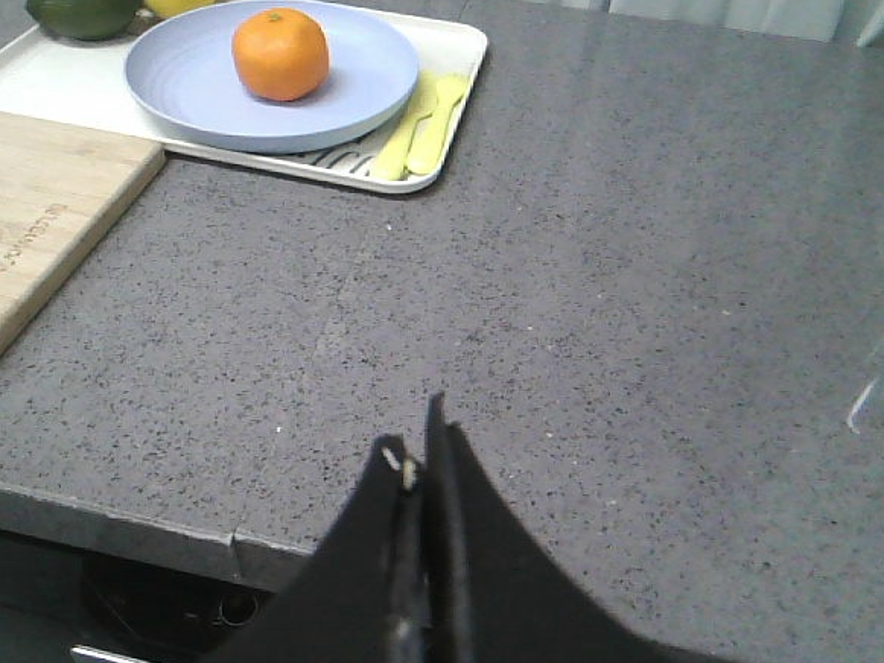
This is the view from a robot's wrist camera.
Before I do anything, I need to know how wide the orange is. Close to 7 centimetres.
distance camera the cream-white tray 60 centimetres, roughly.
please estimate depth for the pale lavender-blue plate Estimated at 61 centimetres.
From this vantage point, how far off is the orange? The depth is 55 centimetres.
